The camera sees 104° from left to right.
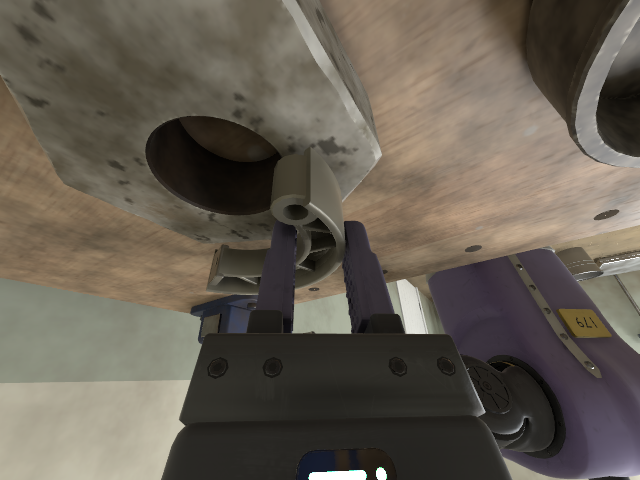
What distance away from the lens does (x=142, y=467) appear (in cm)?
51.3

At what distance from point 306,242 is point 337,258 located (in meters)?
0.017

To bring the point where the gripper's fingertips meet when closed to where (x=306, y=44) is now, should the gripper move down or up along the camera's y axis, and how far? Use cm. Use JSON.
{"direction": "up", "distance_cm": 5.7}

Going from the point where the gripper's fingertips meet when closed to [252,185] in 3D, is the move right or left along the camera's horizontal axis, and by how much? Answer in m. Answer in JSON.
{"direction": "left", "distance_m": 0.044}

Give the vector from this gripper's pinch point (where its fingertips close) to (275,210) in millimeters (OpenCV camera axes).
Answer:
(-16, -7, -37)

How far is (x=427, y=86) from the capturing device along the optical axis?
135 millimetres

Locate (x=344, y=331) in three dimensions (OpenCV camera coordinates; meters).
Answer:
(0.133, 0.498, 1.365)

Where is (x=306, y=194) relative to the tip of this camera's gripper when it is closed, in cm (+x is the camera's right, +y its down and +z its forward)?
(-0.4, -1.2, -4.2)

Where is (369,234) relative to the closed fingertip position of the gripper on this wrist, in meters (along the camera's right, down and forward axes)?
(0.054, -0.002, 0.140)

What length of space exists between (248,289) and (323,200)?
9.7 cm

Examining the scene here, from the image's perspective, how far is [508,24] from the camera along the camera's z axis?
0.113 m

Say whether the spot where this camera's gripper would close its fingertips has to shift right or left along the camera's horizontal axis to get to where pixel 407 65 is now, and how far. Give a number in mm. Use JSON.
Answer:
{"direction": "right", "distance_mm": 44}

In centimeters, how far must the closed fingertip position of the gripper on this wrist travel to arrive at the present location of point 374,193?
10.0

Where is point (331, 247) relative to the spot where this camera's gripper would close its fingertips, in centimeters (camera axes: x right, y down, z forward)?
(0.6, 0.8, -0.8)

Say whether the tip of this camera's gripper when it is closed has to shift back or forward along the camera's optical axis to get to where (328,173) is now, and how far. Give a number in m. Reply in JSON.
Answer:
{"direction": "back", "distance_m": 0.025}

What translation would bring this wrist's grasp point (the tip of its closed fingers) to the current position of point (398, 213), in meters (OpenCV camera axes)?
(0.075, -0.021, 0.108)

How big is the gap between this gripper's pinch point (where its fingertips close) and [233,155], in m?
0.089

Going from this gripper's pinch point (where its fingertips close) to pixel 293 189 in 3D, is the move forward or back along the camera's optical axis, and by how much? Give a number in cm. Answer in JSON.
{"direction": "back", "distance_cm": 4.2}

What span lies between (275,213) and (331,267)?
0.160 feet

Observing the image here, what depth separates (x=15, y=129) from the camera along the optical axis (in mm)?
149
